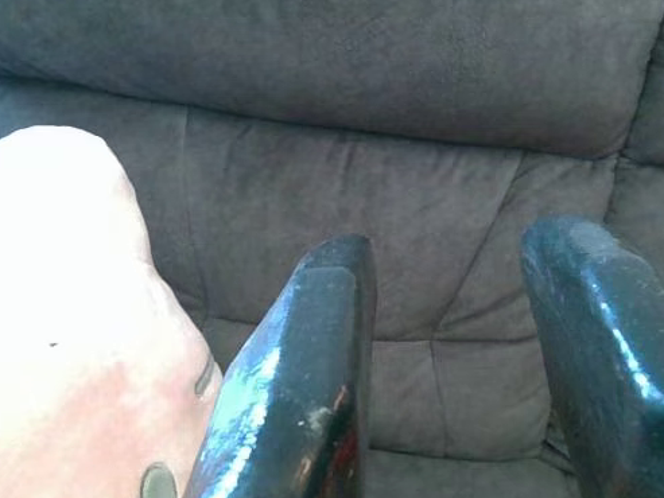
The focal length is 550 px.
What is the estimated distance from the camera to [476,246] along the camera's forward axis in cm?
48.2

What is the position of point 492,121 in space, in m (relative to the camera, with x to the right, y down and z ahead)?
(0.138, -0.110, 0.454)

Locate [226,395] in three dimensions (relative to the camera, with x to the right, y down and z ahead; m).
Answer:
(-0.012, 0.017, 0.062)

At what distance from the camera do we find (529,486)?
516 mm

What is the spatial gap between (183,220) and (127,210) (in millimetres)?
119

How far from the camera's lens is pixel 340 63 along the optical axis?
0.436m

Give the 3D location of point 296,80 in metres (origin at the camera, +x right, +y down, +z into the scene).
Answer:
(-0.029, -0.141, 0.447)

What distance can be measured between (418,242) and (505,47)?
17.8cm

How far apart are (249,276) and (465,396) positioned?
0.236 meters

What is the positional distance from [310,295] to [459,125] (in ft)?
1.382

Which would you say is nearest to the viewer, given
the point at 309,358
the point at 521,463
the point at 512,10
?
the point at 309,358

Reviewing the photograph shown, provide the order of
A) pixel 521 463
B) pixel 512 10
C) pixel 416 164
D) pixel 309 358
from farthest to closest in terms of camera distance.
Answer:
pixel 521 463 > pixel 416 164 > pixel 512 10 > pixel 309 358

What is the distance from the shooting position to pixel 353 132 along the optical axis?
47.7 centimetres

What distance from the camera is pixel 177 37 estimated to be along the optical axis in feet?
1.453

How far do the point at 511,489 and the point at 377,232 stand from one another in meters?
0.284

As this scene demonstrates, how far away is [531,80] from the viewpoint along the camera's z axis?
1.416 feet

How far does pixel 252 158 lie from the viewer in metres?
0.479

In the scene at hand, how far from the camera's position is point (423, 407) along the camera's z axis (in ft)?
1.684

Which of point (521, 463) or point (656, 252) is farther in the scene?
point (521, 463)

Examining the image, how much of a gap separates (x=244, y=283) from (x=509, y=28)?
12.22 inches

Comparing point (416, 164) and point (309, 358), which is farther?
point (416, 164)

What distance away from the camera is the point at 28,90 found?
1.615 feet
